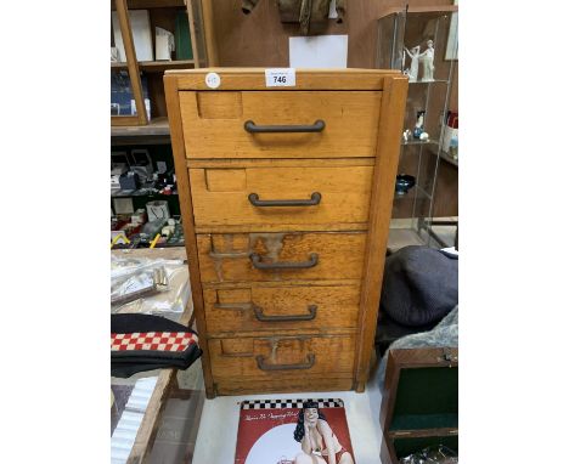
**Question:** Camera distance of the white figurine at 428,62, in m?
**Answer:** 1.68 meters

**Question:** Camera distance of the wooden filing cabinet at 286,221, in m?
**Answer:** 0.81 meters

**Question:** Camera distance of the point at 119,157, in m?
**Answer:** 1.96 meters

**Question:** Camera distance of the point at 325,180, in m?
**Answer:** 0.78 meters

**Question:** Camera distance of the point at 165,11, in m?
**Answer:** 1.68 meters

**Question:** Camera distance of the point at 140,290, in m?
**Answer:** 0.91 meters

**Question:** Quick check: how far is the wooden filing cabinet at 286,221 from the white figurine at 428,62, in m?
**Answer:** 1.22 meters

**Question:** In the actual world, the point at 325,180 is how far from the point at 119,157, in m?
**Answer:** 1.46 meters

